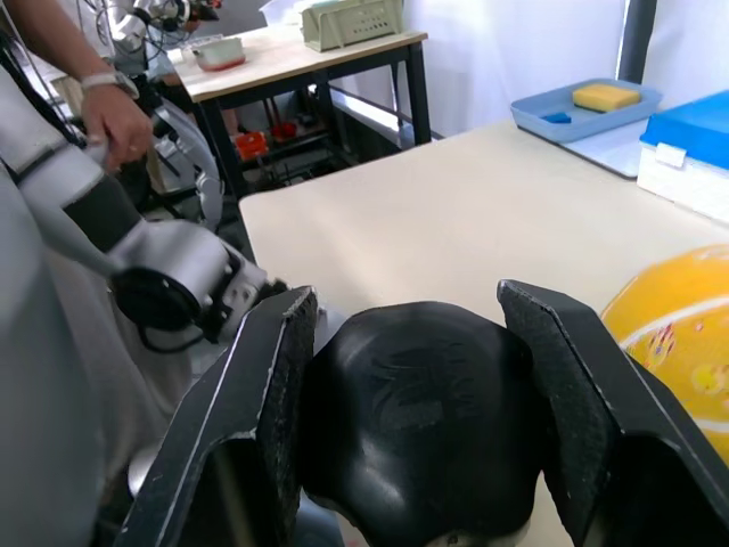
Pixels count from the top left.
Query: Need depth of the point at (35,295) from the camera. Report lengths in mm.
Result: Roughly 259 millimetres from the viewpoint.
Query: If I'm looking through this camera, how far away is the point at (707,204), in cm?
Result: 51 centimetres, roughly.
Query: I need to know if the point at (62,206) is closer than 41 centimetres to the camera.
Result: yes
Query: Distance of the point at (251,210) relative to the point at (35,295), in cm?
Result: Approximately 51 centimetres.
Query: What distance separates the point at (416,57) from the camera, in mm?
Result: Approximately 1362 millimetres.
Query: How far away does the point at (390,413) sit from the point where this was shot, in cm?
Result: The depth is 7 centimetres.
